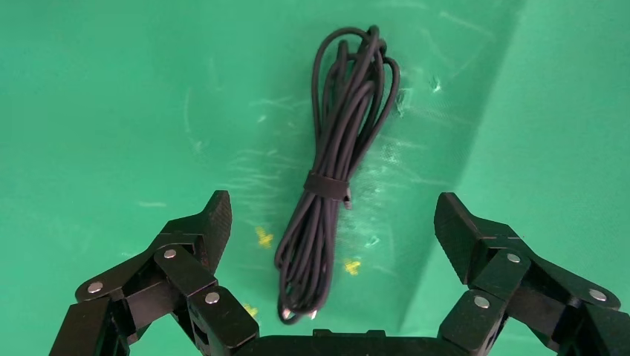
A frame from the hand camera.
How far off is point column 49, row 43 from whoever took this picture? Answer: 19.7 cm
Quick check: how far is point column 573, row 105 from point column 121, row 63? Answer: 26.3 cm
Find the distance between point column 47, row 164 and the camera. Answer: 21.1 cm
